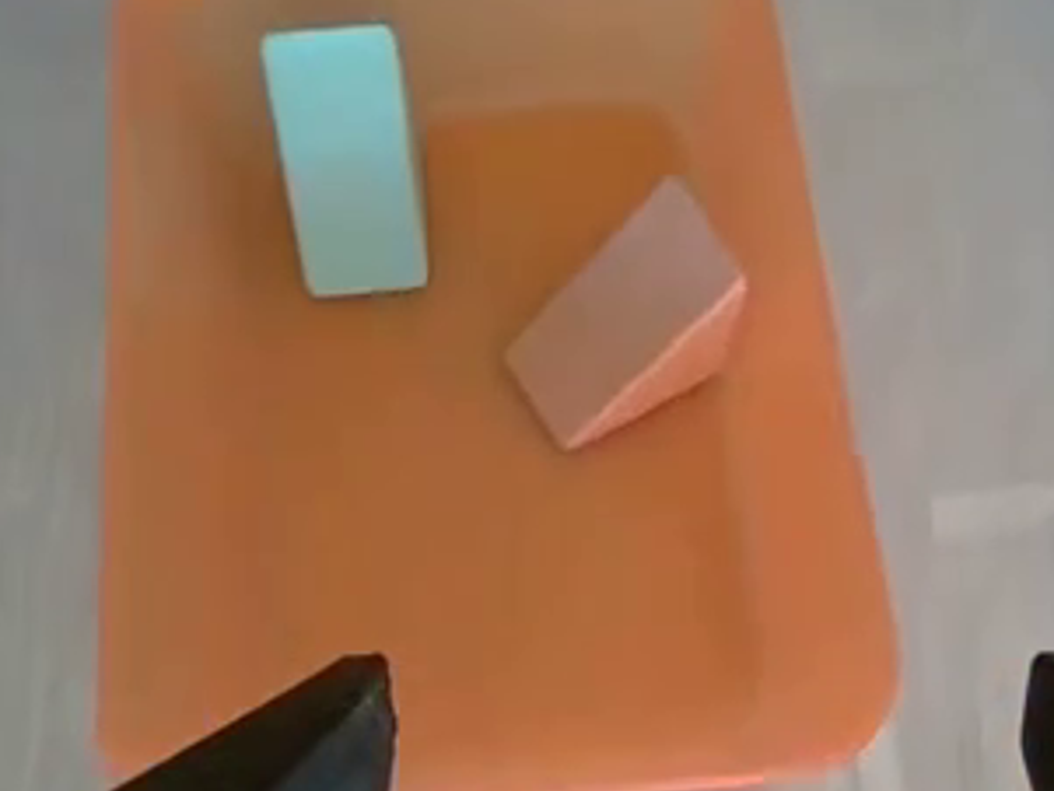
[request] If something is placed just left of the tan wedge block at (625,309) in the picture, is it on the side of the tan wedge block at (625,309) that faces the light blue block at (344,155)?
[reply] Yes.
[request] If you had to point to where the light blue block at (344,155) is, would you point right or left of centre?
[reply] Left.
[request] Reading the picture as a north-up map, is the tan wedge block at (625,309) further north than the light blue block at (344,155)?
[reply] No.
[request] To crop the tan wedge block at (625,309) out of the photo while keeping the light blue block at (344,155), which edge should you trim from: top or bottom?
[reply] Bottom.
